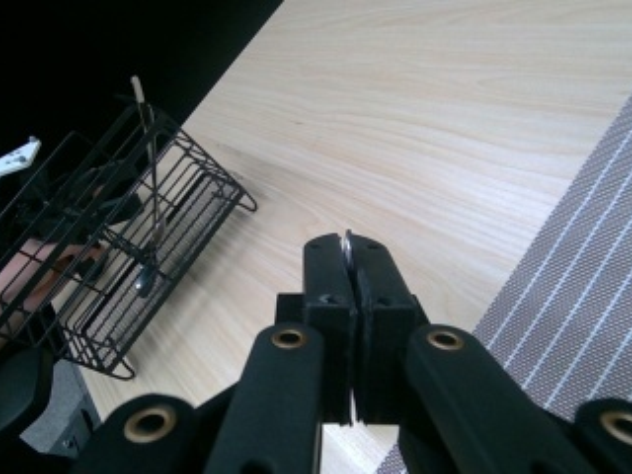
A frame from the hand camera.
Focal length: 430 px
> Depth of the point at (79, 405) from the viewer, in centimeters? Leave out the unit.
143.7
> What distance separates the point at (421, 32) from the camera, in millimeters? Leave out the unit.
423
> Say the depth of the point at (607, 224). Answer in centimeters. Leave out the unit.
24.5
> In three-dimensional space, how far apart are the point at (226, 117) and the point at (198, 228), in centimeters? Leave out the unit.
17.5
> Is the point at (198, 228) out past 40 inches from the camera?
nope
